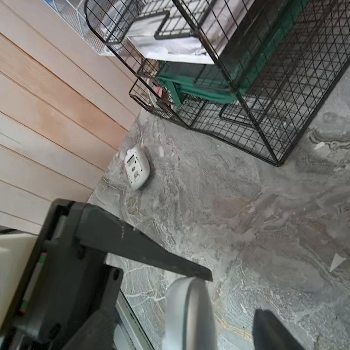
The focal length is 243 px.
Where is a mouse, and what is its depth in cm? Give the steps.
Pixel: (190, 338)
Opposite edges: (162, 340), (217, 340)
Size in pixels = 217 - 162 = 55 px
Physical size ≈ 2.4 cm
Distance = focal length · physical size / size in pixels = 243 · 2.4 / 55 = 10.6 cm
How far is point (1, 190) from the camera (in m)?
0.593
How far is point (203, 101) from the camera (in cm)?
48.6
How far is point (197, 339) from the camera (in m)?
0.098
